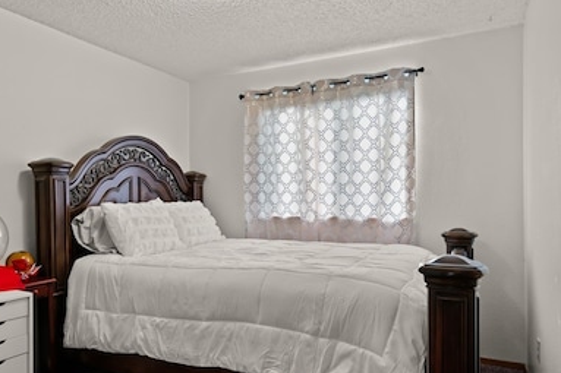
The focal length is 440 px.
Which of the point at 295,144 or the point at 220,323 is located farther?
the point at 295,144

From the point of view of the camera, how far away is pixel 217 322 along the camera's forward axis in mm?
2134

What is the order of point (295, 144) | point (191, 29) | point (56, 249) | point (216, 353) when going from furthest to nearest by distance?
point (295, 144) > point (191, 29) > point (56, 249) > point (216, 353)

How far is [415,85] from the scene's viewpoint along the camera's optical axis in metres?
3.66

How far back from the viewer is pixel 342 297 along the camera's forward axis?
6.18 feet

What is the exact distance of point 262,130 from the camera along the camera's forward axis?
414 centimetres

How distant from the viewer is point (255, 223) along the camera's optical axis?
413cm

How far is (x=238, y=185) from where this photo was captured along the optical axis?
430cm

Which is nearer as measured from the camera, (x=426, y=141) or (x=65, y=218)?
(x=65, y=218)

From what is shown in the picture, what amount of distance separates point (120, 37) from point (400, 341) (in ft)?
9.48

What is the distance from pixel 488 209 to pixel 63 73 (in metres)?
3.29

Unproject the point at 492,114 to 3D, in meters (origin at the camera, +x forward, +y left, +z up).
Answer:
(3.44, -1.53, 0.51)

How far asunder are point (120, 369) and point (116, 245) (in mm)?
805

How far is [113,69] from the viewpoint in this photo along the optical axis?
3613 mm

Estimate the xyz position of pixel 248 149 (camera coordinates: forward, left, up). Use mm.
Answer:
(4169, 320, 338)

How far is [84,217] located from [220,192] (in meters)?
1.66

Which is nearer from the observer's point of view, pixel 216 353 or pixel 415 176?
pixel 216 353

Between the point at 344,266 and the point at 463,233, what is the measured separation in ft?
4.05

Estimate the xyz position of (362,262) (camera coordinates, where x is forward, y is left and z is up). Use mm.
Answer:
(2431, -436, -420)

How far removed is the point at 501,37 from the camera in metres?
3.44

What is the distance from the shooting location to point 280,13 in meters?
3.02

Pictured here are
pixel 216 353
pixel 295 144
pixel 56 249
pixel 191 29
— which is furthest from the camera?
pixel 295 144

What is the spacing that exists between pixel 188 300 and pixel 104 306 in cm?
63
